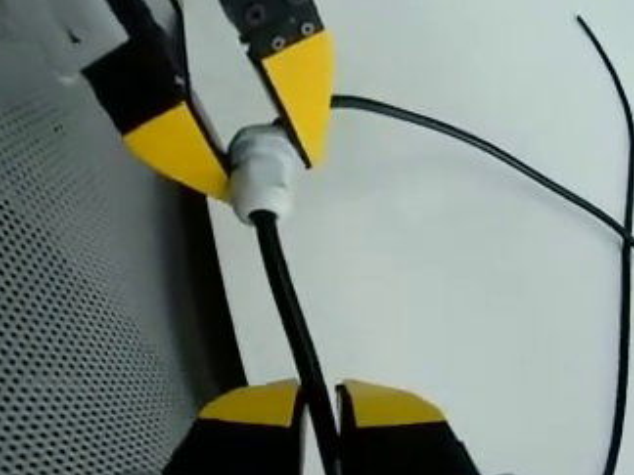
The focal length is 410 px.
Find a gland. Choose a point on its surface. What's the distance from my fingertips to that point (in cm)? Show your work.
Where the fingertips would meet: at (342, 392), depth ≈ 12.5 cm
Gland: at (255, 171), depth ≈ 12.2 cm
Forward = object depth - fingertip depth = 12.2 - 12.5 = -0.3 cm
Right of the fingertips ≈ -2.6 cm
Down from the fingertips ≈ -7.1 cm
Total distance = sqrt(forward^2 + right^2 + down^2) = sqrt((-0.3)^2 + (-2.6)^2 + (-7.1)^2) = 7.6 cm
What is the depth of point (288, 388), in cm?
10.4
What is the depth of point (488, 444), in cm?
18.9
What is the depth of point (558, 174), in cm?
28.6
